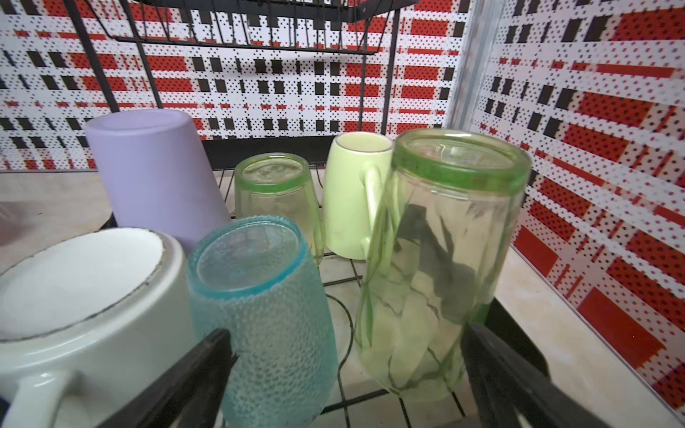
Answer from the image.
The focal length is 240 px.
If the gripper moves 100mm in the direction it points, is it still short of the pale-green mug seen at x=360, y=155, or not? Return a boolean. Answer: True
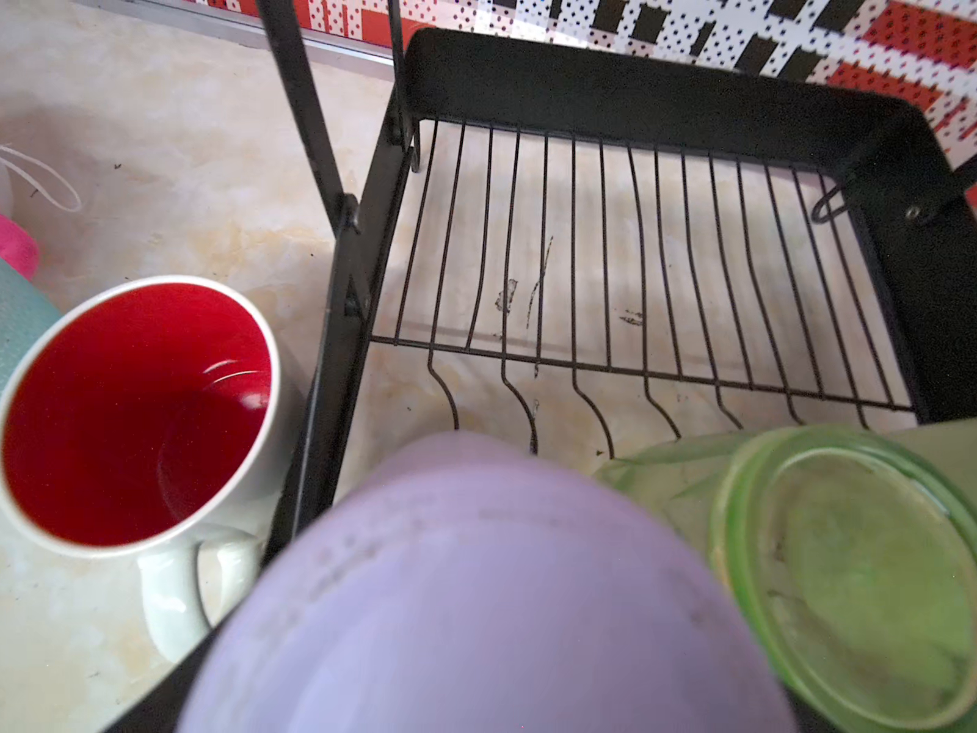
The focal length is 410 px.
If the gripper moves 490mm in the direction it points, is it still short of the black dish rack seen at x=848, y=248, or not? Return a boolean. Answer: False
